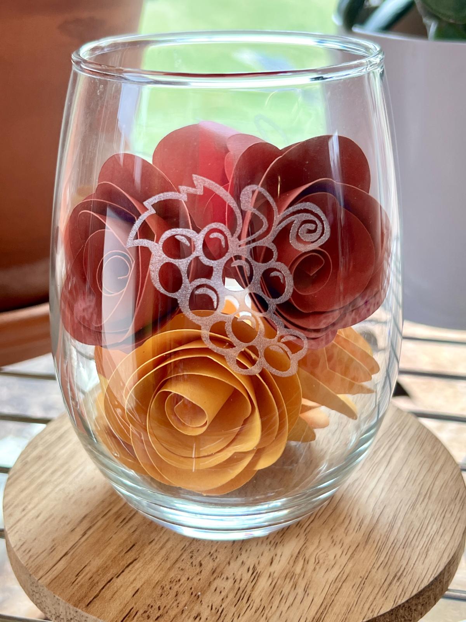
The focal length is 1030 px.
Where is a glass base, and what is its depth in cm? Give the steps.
Position in the image: (226, 509)
Endpoints: (127, 501), (335, 491)
Apparent span = √((335 − 127)² + (501 − 491)²) = 208 px
Real span ≈ 5.4 cm
Depth = focal length × real span / apparent span = 1030 × 5.4 / 208 = 26.7 cm
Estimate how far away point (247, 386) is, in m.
0.24
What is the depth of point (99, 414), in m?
0.26
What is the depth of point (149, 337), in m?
0.24
